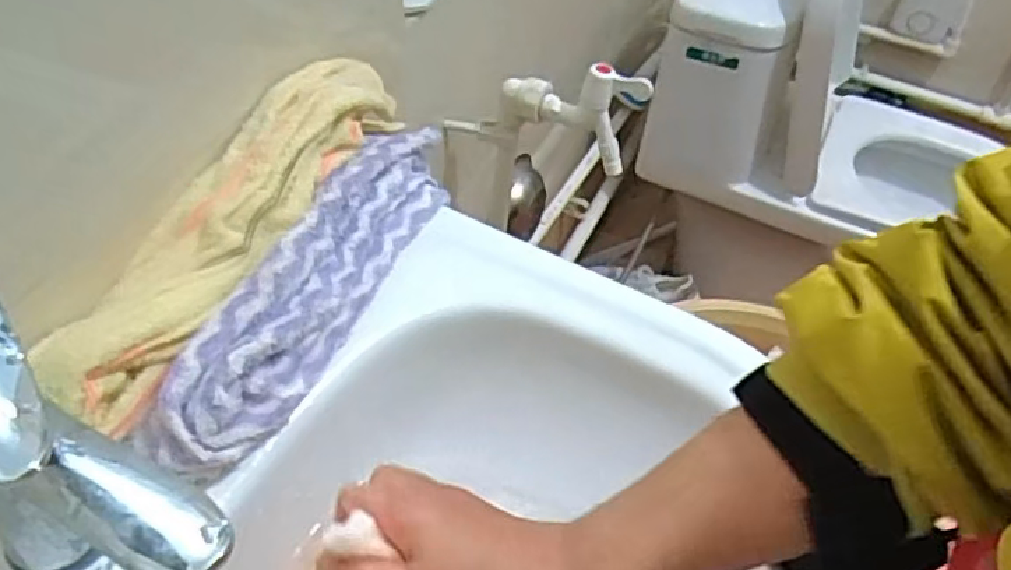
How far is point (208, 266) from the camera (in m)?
0.457
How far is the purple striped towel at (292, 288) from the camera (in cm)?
48.6
